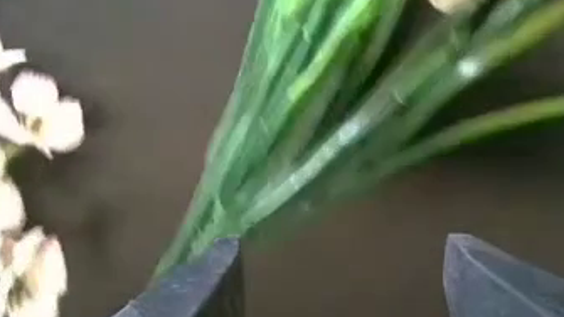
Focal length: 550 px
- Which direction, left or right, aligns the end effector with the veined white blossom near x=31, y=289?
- For the veined white blossom near x=31, y=289, it's left.
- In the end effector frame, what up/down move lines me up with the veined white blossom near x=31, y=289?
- Approximately 4.5 cm down.
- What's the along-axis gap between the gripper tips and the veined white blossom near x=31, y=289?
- Roughly 5.6 cm.
